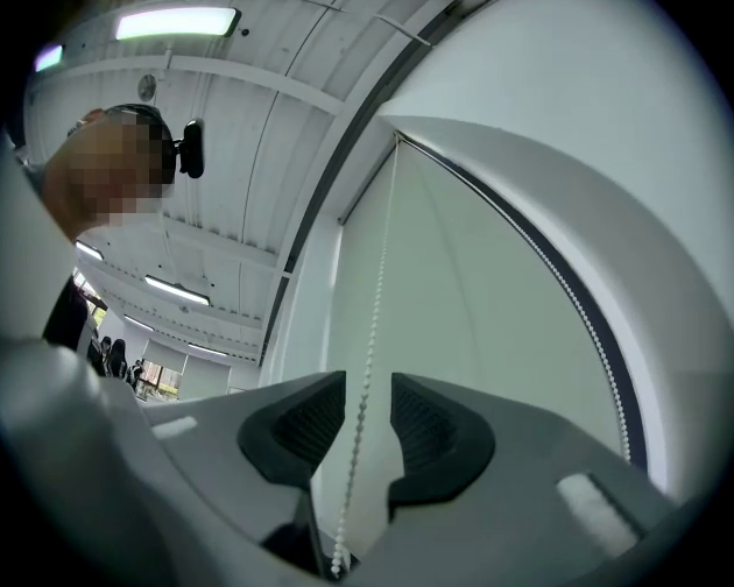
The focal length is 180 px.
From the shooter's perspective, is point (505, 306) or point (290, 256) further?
point (290, 256)

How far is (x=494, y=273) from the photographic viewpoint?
275mm

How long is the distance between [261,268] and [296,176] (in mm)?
1071

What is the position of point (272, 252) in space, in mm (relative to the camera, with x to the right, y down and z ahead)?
(-1094, -471, 1862)

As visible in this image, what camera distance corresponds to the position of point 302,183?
4.212 ft

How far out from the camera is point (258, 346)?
4059 millimetres

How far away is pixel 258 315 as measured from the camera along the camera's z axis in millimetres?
2887

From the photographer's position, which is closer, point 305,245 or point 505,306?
point 505,306

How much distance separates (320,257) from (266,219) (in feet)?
3.456

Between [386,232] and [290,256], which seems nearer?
[386,232]

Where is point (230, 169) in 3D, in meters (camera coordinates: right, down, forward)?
(-1.162, -1.036, 1.078)

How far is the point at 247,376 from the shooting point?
451.8 centimetres

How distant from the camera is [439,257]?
1.314ft

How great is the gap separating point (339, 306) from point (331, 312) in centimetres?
5.6

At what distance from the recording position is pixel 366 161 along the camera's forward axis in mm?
954

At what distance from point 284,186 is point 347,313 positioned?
130.3cm

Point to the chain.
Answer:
[367, 377]

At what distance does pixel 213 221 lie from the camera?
1443mm
